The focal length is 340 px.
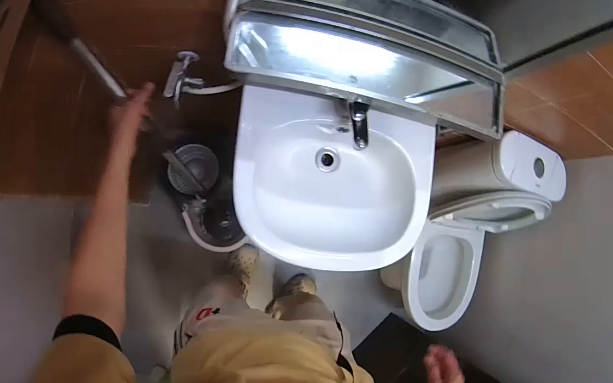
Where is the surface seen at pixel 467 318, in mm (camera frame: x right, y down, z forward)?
(622, 452, 1107)

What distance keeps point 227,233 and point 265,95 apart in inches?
30.22

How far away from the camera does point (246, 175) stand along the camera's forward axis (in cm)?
65.0

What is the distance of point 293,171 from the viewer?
0.796 meters

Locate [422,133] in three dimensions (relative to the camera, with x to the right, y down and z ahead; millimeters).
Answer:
(266, -137, 739)

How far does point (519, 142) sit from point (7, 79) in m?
1.120

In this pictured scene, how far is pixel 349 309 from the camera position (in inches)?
58.06

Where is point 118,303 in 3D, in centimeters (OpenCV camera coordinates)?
(-21.5, 12.7, 33.0)

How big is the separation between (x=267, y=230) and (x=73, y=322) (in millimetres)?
456

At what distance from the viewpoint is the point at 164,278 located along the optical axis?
3.978 feet

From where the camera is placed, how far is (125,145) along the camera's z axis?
1.466 ft

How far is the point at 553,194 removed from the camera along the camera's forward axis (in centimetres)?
80.9

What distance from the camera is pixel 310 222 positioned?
0.732 m

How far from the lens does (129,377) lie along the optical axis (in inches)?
9.43

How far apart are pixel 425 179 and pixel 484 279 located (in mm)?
685

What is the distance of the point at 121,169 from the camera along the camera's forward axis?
1.429ft
